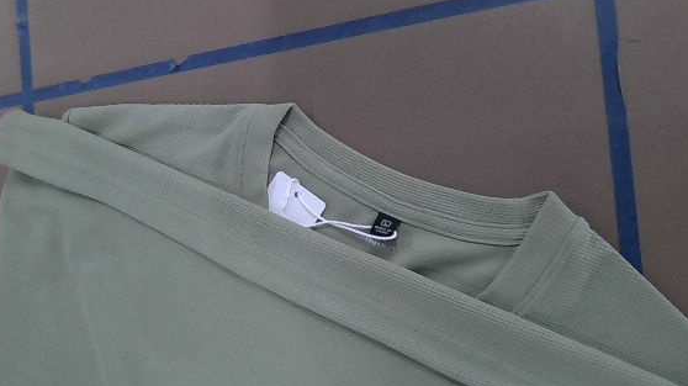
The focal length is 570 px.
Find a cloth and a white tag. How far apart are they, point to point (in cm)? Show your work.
Cloth: pixel (173, 355), depth ≈ 37.8 cm
White tag: pixel (282, 202), depth ≈ 35.9 cm
Gap across the image ≈ 12.5 cm
Depth gap = 37.8 - 35.9 = 1.9 cm
Total distance = √(gap across the image² + depth gap²) = √(12.5² + 1.9²) = 12.6 cm
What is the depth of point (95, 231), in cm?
39.9
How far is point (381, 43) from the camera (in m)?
0.344
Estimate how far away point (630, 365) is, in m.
0.298
